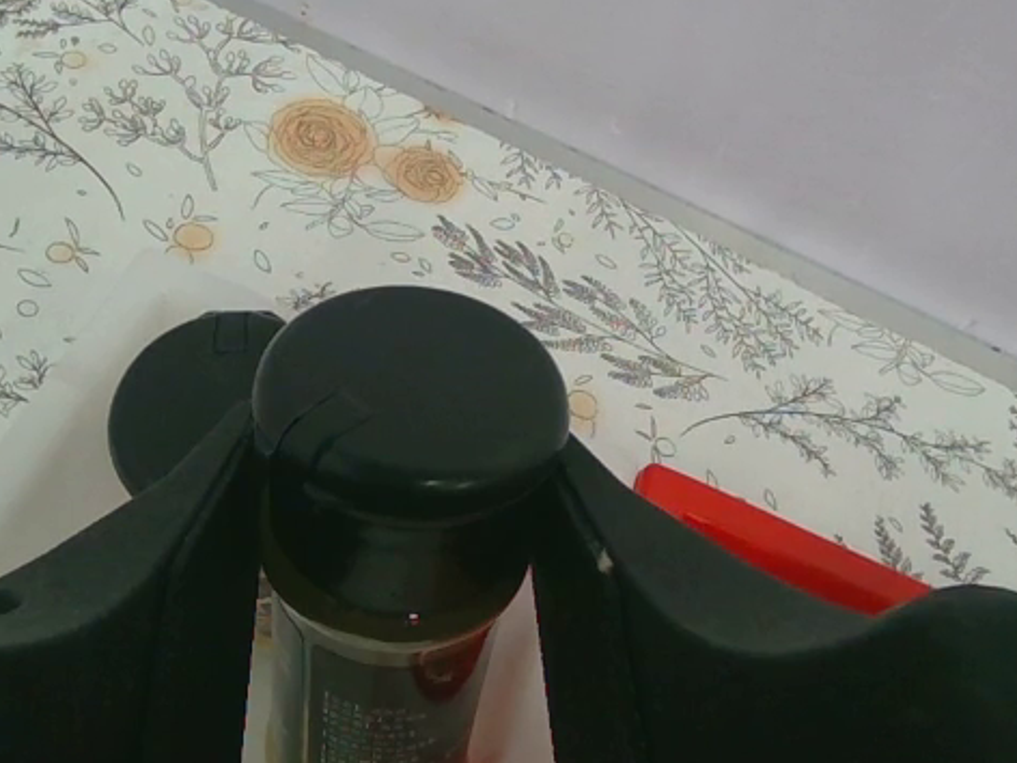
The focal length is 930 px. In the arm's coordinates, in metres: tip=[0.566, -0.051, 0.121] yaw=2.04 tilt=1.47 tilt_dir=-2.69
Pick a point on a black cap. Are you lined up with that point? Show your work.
Black cap: pixel (408, 389)
Going straight down, the gripper lands at: (402, 429)
Gap right in the picture ~ -0.005 m
Gap up in the picture ~ -0.013 m (measured parallel to the ground, though from here the point appears above the landing spot)
Picture right, in the arm's axes = (cos(yaw), sin(yaw)) = (cos(2.04), sin(2.04)) = (-0.452, 0.892)
Picture up, in the arm's axes = (-sin(yaw), cos(yaw)) = (-0.892, -0.452)
Move = gap right * picture right + gap up * picture up = -0.005 * (-0.452, 0.892) + (-0.013) * (-0.892, -0.452) = (0.014, 0.001) m
New position = tip + move = (0.566, -0.051) + (0.014, 0.001) = (0.580, -0.050) m
Distance to move = sqrt(0.014**2 + 0.001**2) = 0.014 m
Lined up (within 0.02 m)? 0.014 < 0.02, so yes
